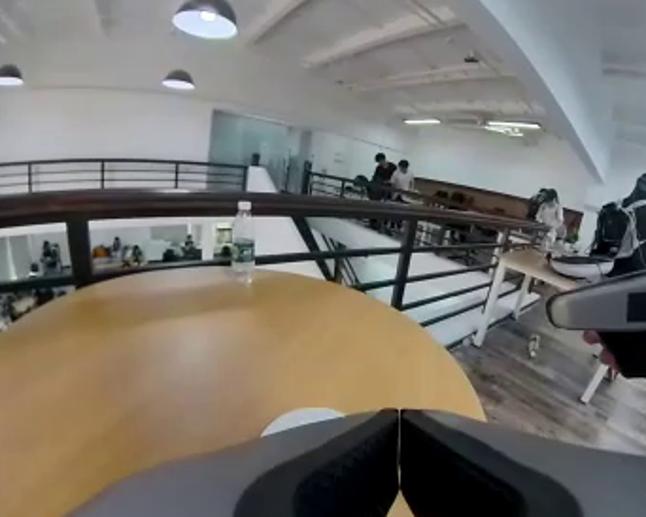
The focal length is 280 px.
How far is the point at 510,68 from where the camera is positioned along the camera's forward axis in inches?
63.05

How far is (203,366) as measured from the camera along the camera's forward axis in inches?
19.13

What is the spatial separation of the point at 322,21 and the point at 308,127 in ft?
9.157

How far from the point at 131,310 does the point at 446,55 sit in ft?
18.215

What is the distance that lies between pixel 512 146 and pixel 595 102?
2.741m

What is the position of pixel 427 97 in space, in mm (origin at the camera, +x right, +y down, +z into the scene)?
(2251, -3793, 5796)

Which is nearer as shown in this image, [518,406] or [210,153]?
[518,406]

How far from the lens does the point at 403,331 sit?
0.660 m

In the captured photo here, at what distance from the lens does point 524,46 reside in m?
1.324

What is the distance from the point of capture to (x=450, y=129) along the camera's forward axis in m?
6.052

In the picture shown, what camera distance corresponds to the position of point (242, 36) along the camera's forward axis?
5.002m

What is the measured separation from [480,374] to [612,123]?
582.0 cm

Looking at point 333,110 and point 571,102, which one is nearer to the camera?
point 571,102

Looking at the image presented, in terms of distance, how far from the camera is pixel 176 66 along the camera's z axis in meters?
4.874

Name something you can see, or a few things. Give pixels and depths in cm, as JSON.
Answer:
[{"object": "bottle", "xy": [244, 242], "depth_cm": 81.6}]

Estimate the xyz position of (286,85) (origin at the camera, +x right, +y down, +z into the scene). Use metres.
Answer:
(-0.980, -3.939, 6.166)

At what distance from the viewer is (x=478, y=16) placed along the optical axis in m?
1.153

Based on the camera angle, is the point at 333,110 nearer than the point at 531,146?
No
